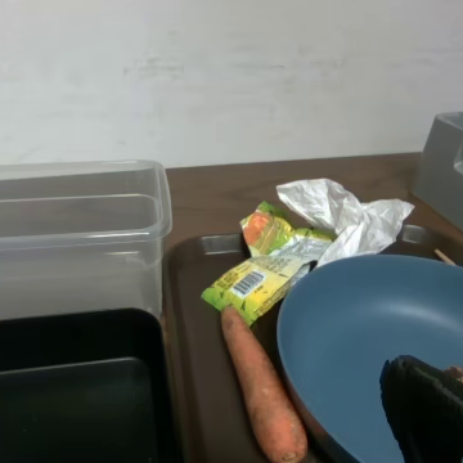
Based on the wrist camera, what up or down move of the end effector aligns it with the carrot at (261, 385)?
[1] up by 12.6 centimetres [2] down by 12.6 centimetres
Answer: [2] down by 12.6 centimetres
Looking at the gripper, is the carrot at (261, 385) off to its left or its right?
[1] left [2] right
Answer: [2] right
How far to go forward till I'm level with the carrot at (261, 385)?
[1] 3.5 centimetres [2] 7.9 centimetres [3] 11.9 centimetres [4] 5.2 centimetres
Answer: [3] 11.9 centimetres
